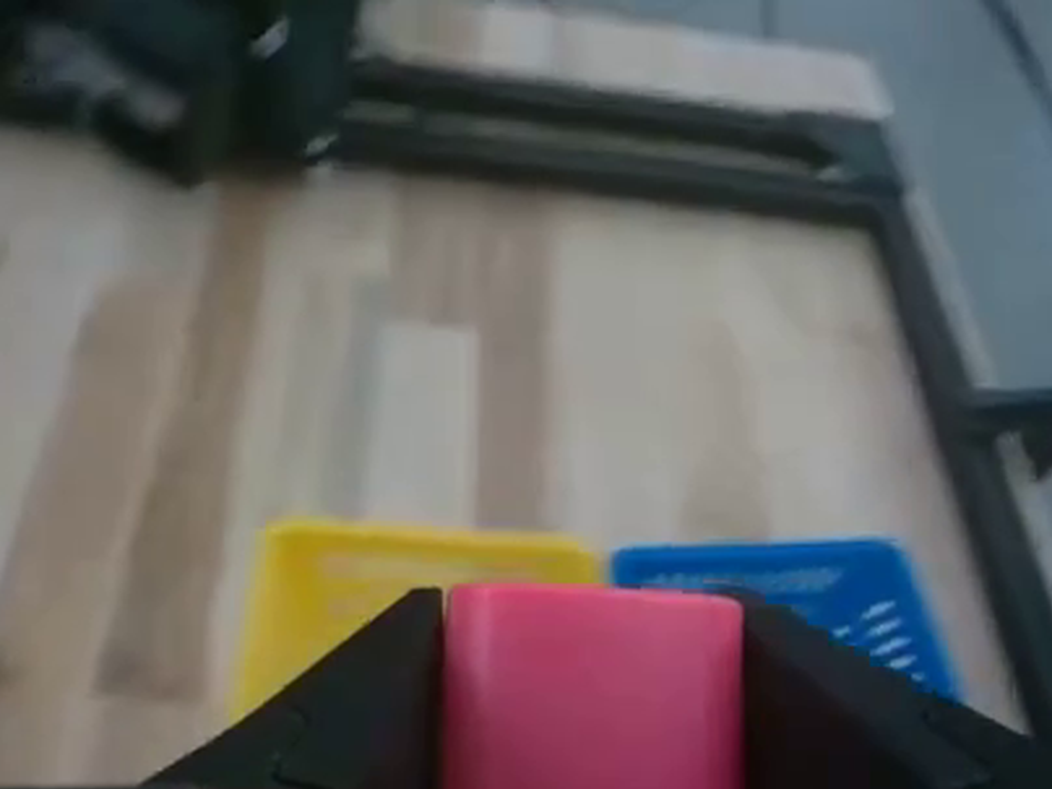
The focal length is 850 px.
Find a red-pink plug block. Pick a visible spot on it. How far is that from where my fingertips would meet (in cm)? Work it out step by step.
Where the fingertips would meet: at (581, 618), depth ≈ 10.9 cm
Red-pink plug block: at (589, 759), depth ≈ 8.5 cm
Forward = object depth - fingertip depth = 8.5 - 10.9 = -2.4 cm
Right of the fingertips ≈ -0.1 cm
Down from the fingertips ≈ 1.0 cm
Distance = √(forward² + right² + down²) = √((-2.4)² + (-0.1)² + 1.0²) = 2.6 cm
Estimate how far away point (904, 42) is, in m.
2.35
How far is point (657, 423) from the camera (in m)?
0.40
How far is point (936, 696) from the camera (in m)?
0.07
